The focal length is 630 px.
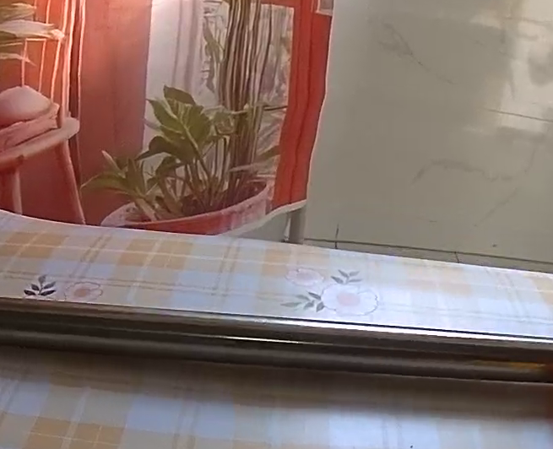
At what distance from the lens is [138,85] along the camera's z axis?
93.1cm

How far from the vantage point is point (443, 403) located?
332 mm

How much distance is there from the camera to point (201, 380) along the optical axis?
0.341 meters

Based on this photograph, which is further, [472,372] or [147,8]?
[147,8]

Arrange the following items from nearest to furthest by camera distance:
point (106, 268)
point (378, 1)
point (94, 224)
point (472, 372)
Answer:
point (472, 372), point (106, 268), point (94, 224), point (378, 1)

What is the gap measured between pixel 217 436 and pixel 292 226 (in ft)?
3.367

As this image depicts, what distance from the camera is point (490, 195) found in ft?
4.839

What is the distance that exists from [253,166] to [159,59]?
0.962ft

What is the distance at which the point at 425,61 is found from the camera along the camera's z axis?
135.2 cm

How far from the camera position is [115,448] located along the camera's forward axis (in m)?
0.292

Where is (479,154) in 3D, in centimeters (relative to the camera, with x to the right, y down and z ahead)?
(47.1, -17.5, 143.5)

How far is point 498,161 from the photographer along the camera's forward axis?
144.1 centimetres

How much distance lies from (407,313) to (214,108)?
2.302ft

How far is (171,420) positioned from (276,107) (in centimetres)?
87.6

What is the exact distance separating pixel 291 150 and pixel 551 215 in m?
0.724

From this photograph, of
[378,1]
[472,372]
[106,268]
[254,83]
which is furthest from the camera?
[378,1]

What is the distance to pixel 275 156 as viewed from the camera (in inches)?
45.99

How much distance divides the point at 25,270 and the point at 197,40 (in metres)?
0.617

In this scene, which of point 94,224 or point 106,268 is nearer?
point 106,268

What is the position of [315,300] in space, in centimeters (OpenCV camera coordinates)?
(2.6, 5.1, 42.5)

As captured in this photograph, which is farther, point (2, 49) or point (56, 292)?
point (2, 49)

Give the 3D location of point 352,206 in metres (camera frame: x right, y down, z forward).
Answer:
(0.179, -0.043, 1.501)

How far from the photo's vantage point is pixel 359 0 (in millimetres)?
1300
